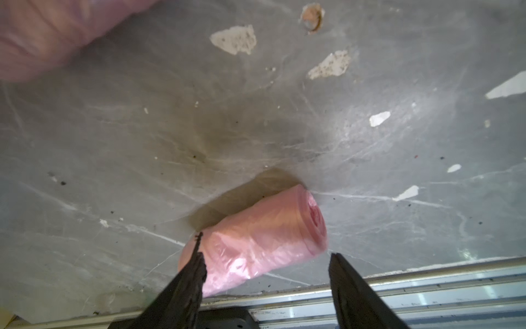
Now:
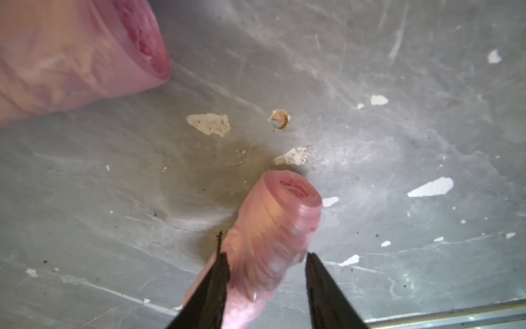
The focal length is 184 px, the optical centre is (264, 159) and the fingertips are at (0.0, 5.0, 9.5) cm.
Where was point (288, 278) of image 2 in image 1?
[332, 218]
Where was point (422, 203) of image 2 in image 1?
[508, 106]
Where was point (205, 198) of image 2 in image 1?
[239, 132]
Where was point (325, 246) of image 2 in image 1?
[375, 177]
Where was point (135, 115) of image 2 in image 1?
[161, 46]
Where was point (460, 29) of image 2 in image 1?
out of view
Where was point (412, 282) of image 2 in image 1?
[492, 217]
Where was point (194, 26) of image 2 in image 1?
out of view
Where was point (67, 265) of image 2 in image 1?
[129, 214]
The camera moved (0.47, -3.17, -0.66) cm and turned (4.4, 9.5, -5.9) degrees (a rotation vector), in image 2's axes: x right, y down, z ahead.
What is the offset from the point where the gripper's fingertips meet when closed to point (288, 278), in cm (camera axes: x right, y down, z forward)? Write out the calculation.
Same point in image 1: (332, 218)
Lens distortion: small, but non-square pixels can throw off triangulation
Estimated depth ~ 14.2 cm
Right of the camera ~ 1.8 cm
Down from the camera ~ 8.6 cm
From the fingertips = (right, down, depth) - fingertips = (1.8, 8.6, 14.2) - (0.0, 5.0, 9.5) = (1.8, 3.6, 4.7) cm
Would closing now pinch that exact spot? no
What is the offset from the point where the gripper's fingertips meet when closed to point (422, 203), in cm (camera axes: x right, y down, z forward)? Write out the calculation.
Same point in image 1: (508, 106)
Lens distortion: small, but non-square pixels can throw off triangulation
Estimated depth ~ 11.8 cm
Right of the camera = (x - centre x) * depth / focal length = (422 - 264) * 11.8 / 184 = 10.1 cm
Down from the camera = (y - centre y) * depth / focal length = (203 - 159) * 11.8 / 184 = 2.8 cm
From the fingertips = (right, down, depth) - fingertips = (10.1, 2.8, 11.8) - (0.0, 5.0, 9.5) = (10.1, -2.2, 2.3) cm
Would closing now pinch that exact spot? no
